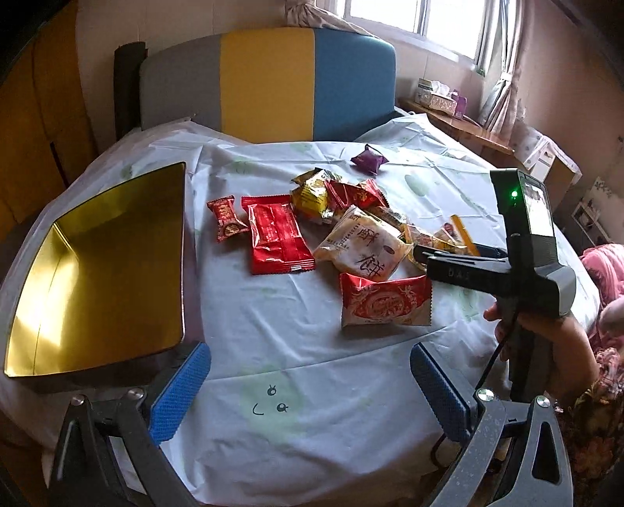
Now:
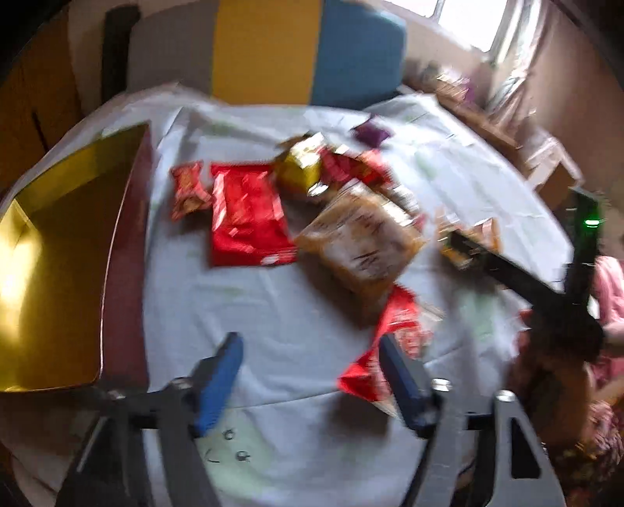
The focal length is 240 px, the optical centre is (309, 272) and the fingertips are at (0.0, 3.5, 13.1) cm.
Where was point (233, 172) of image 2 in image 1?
[260, 204]
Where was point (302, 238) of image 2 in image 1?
[318, 251]
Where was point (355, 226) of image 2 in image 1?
[356, 239]
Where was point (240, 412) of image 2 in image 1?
[280, 373]
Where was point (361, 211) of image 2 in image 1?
[361, 228]
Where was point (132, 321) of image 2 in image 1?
[196, 311]
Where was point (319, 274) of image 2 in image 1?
[333, 275]
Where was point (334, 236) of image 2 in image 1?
[341, 248]
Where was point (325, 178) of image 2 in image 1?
[332, 205]
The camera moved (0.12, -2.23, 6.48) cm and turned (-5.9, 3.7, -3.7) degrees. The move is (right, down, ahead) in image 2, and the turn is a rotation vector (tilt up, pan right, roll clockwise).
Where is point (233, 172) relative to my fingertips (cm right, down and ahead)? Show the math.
Same point in image 1: (260, 204)
Lens distortion: too large to triangulate
Estimated depth ~ 21.0 cm
Right of the camera ~ -7.4 cm
Down from the camera ~ -9.7 cm
Offset = (right, down, depth) - fingertips = (-7.4, -9.7, 21.0) - (0.0, 3.5, 13.1) = (-7.4, -13.2, 7.9) cm
Would closing now pinch that exact spot? no
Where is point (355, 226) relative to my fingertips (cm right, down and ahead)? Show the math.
Same point in image 1: (356, 239)
Lens distortion: small
Corrected for the turn = (356, 239) rotated by (5.9, -3.7, 3.7) degrees = (344, 217)
Shift in x = 344 - 355 = -11 px
Pixels from centre = 344 - 309 = 35 px
Depth = (focal length * move right - pixels from centre * move ahead) / shift = (240 * 0.12 - 35 * 6.48) / (-11) = (28.8 - 226.8) / (-11) = -198 / (-11) = 18.0 cm
Right of the camera = (x - centre x) * depth / focal length = (355 - 309) * 18.0 / 240 = 3.5 cm
Down from the camera = (y - centre y) * depth / focal length = (226 - 272) * 18.0 / 240 = -3.5 cm
Offset = (right, down, depth) - fingertips = (3.5, -3.5, 18.0) - (0.0, 3.5, 13.1) = (3.5, -7.0, 4.9) cm
Would closing now pinch that exact spot? no
